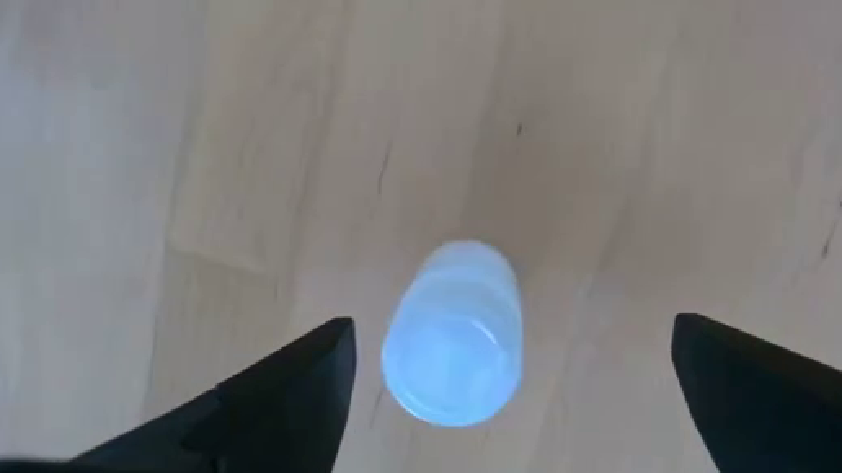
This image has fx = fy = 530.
Measure the gap from the fingertips to the white bottle near (452,353). Tell me briefly.
The white bottle near (452,353) is 1.4 cm away.
